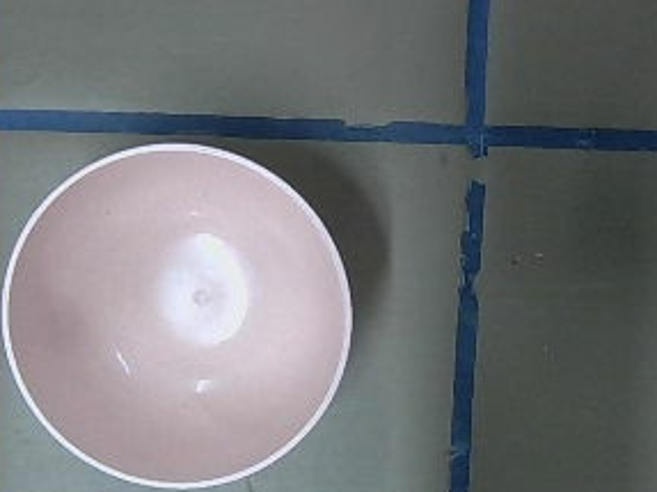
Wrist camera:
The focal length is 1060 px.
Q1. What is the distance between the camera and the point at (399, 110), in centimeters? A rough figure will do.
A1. 51 cm from the camera.

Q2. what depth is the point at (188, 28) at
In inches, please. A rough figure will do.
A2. 20 in.

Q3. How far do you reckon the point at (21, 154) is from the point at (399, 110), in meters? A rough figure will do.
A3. They're about 0.18 m apart.

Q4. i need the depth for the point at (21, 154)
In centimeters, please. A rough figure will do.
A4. 51 cm or so.

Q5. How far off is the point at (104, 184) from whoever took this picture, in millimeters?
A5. Around 459 mm.

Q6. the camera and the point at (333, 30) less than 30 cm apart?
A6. nope

